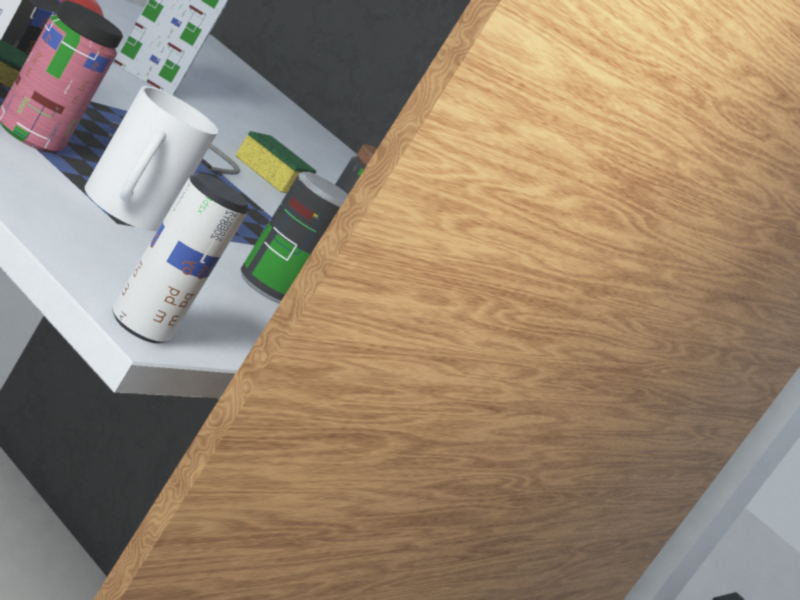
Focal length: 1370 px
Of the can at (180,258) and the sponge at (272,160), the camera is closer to the can.
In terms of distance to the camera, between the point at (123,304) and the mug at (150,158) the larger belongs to the mug at (150,158).
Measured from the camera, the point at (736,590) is 4.56 metres away.
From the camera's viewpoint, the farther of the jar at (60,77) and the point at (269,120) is the point at (269,120).
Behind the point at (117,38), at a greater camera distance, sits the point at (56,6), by 0.32 metres.
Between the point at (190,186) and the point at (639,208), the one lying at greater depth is the point at (639,208).
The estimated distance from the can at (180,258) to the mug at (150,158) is 0.23 metres.
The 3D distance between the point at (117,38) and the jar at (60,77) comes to 0.07 metres.
